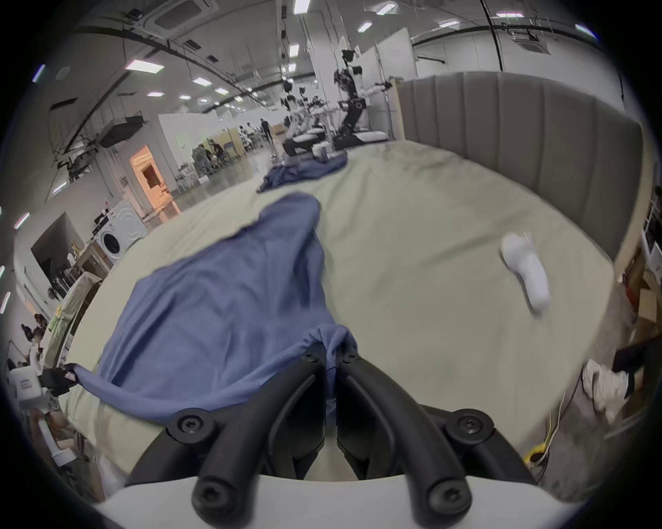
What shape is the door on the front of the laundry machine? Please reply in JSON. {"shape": "round"}
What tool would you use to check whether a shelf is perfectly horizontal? A spirit level
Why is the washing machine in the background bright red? The front-loading machine in the background is actually white, not red.
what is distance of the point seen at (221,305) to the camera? 27.5 centimetres
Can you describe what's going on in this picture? A black gripper is holding the edge of a blue cloth spread over a bed with a pale green cover, while another gripper at the left holds a different corner. A small white item lies on the right side of the bed. Behind it is a large, brightly lit indoor space with robots, people and equipment.
